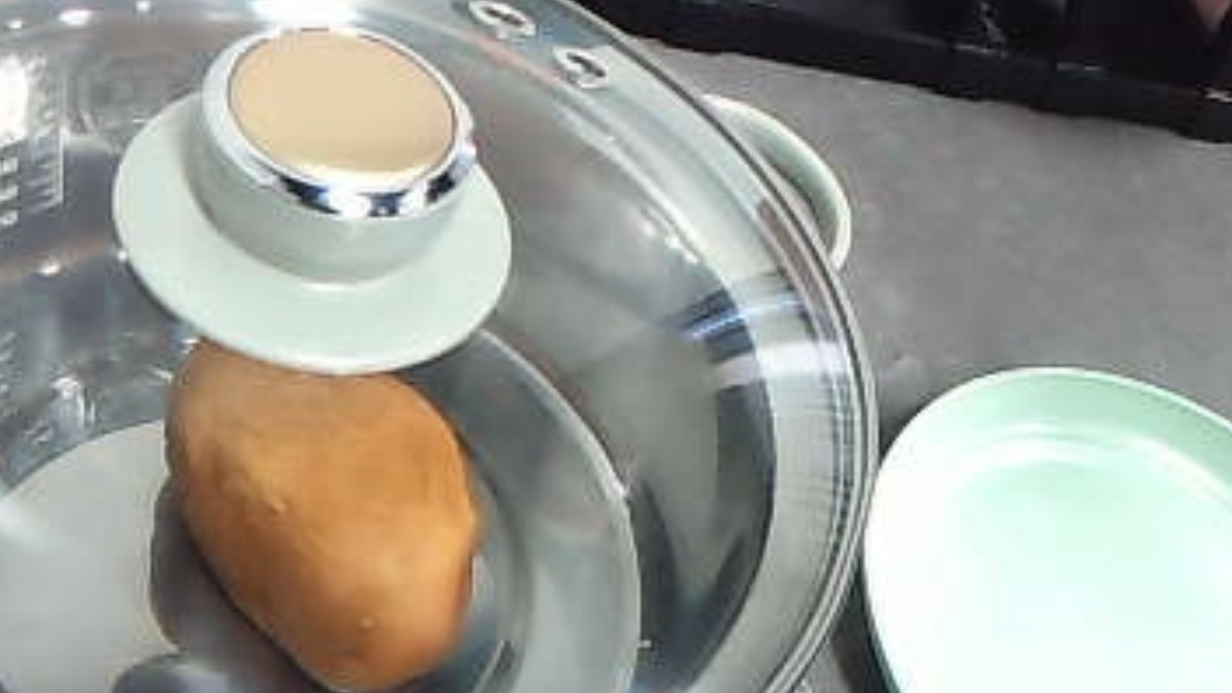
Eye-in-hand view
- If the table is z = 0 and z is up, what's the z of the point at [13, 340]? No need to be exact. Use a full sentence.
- Measured up from the table, the point at [13, 340] is at 6 cm.
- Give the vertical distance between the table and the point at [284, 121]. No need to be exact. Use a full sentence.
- The point at [284, 121] is 20 cm above the table.
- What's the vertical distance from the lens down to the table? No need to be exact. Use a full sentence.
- The camera is 39 cm above the table.
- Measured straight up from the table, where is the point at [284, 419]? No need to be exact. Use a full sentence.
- The point at [284, 419] is 11 cm above the table.
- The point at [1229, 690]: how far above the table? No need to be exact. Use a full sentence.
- Measured up from the table, the point at [1229, 690] is at 0 cm.
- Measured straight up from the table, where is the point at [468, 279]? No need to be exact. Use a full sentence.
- The point at [468, 279] is 18 cm above the table.
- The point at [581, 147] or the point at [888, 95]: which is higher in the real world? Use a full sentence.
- Of the point at [581, 147] and the point at [888, 95], the point at [581, 147] is higher.
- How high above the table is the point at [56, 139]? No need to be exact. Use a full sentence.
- The point at [56, 139] is 11 cm above the table.
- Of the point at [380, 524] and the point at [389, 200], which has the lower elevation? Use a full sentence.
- The one that's lower is the point at [380, 524].
